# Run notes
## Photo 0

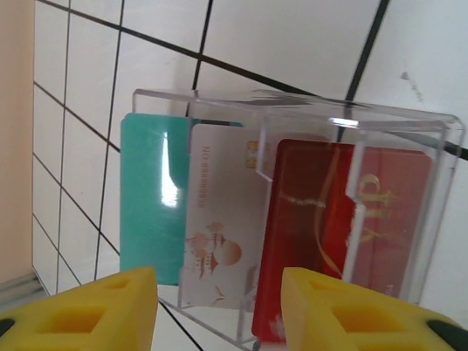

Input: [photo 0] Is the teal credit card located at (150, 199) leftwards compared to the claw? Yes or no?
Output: yes
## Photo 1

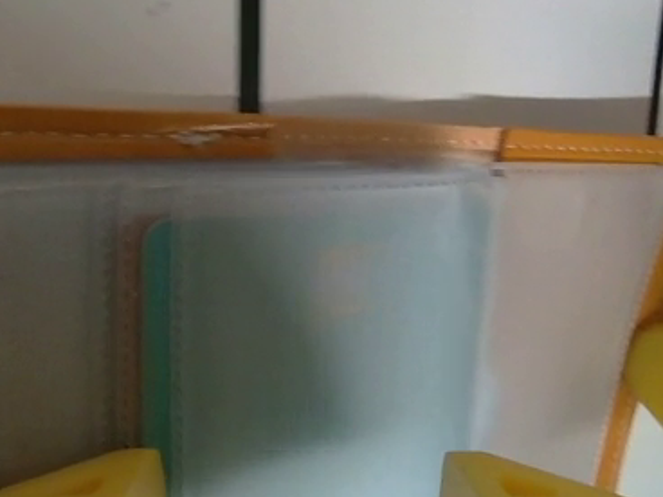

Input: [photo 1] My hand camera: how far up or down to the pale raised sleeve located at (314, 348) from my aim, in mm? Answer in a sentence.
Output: For the arm to point straight at the pale raised sleeve located at (314, 348), its up/down shift in the gripper's own frame is 13mm up.
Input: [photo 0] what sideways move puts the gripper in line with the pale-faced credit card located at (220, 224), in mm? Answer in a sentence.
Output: Seen from the wrist camera, the pale-faced credit card located at (220, 224) is offset from the fingertips by 1mm right.
